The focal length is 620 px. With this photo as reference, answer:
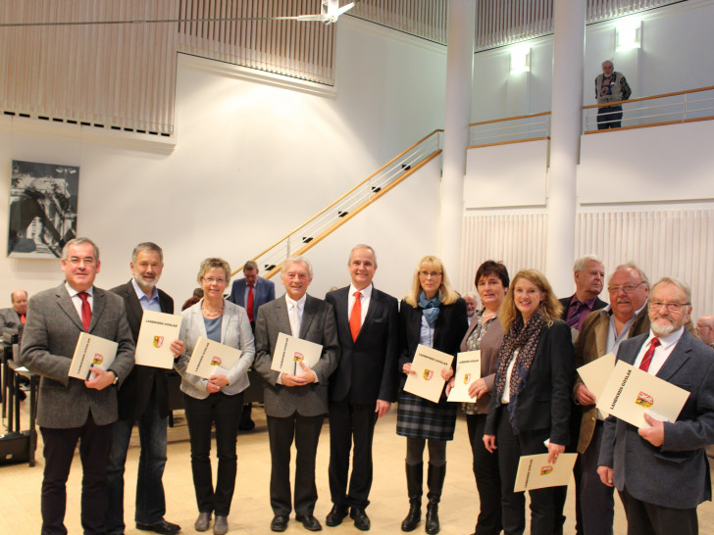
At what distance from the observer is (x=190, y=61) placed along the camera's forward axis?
31.3 feet

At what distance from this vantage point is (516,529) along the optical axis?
10.5ft

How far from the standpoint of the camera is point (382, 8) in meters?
11.7

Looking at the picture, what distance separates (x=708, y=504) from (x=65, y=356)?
4.49 meters

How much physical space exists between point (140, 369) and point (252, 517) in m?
1.33

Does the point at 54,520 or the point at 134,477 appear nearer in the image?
the point at 54,520

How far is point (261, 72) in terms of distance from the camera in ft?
33.6

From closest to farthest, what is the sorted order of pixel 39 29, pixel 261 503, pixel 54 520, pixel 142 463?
pixel 54 520, pixel 142 463, pixel 261 503, pixel 39 29

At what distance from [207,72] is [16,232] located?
3701 mm

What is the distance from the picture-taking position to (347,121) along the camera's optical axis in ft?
37.2

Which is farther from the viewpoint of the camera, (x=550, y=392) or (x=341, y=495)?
(x=341, y=495)

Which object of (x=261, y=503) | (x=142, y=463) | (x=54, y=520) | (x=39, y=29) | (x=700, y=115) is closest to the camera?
(x=54, y=520)

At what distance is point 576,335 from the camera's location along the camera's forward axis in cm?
353

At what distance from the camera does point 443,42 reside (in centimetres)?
1273

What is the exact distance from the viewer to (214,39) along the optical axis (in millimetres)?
9727

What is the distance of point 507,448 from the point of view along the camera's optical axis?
3141 mm

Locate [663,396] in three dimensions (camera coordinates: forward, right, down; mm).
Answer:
(2396, 1177, 495)

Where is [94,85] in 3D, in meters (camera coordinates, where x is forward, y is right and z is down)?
(8.69, -3.65, -2.53)

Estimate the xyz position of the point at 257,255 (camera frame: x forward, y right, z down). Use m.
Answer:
(10.24, -1.63, -0.20)

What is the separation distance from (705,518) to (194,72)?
8656 millimetres

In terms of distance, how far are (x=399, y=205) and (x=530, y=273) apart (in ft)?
24.6

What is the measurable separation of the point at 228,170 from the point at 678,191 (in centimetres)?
661

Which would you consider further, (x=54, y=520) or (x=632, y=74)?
(x=632, y=74)
